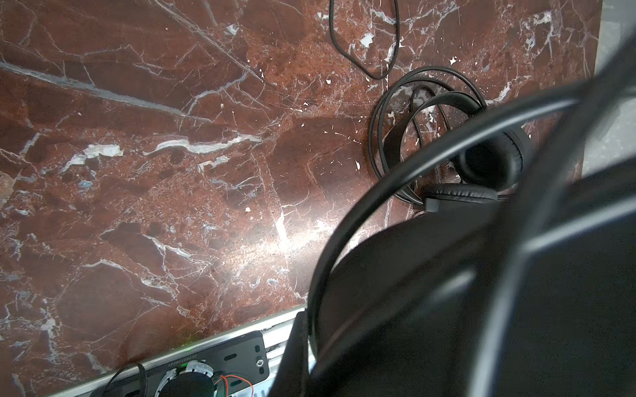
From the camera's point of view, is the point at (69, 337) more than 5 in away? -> yep
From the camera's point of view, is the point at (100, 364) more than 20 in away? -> nope
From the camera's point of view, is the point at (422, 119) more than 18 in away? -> nope
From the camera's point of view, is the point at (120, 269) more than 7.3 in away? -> yep
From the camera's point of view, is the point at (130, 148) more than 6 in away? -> yep
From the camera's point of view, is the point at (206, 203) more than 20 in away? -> nope
